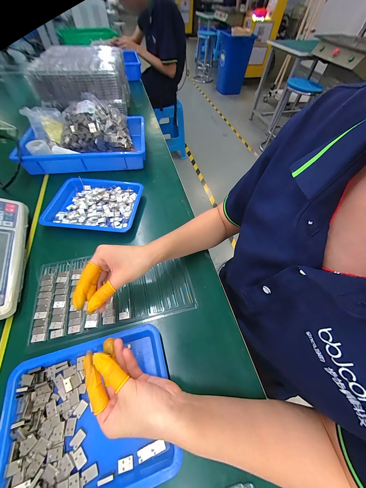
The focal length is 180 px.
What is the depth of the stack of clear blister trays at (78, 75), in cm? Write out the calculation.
Edges: (25, 73), (128, 82)
Actual size ≈ 41.5 cm
Size in pixels = √((128 − 25)² + (82 − 73)²) = 103 px
Distance from the camera = focal length × actual size ÷ size in pixels = 180 × 41.5 ÷ 103 = 72.5 cm
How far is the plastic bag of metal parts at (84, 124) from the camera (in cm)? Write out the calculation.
Edges: (30, 124), (126, 119)
Actual size ≈ 31.5 cm
Size in pixels = √((126 − 30)² + (124 − 119)²) = 96 px
Distance from the camera = focal length × actual size ÷ size in pixels = 180 × 31.5 ÷ 96 = 59.1 cm
